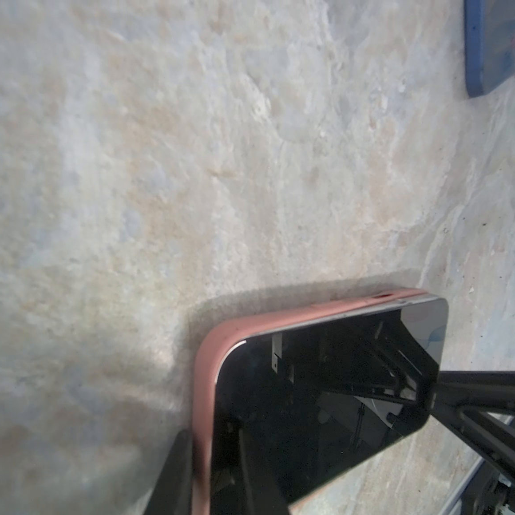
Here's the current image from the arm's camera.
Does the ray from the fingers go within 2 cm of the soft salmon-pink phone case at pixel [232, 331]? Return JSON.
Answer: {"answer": false}
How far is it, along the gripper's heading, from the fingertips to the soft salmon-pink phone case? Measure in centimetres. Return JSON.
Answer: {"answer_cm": 1.2}
